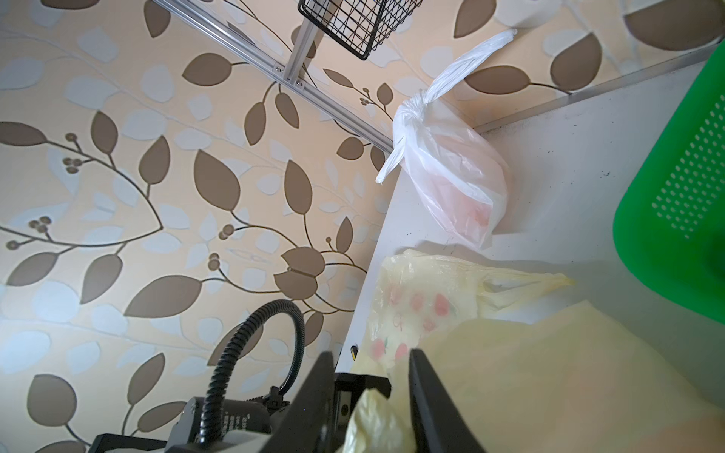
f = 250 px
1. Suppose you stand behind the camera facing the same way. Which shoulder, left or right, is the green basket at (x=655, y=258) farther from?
Left
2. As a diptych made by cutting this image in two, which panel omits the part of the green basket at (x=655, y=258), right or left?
Left
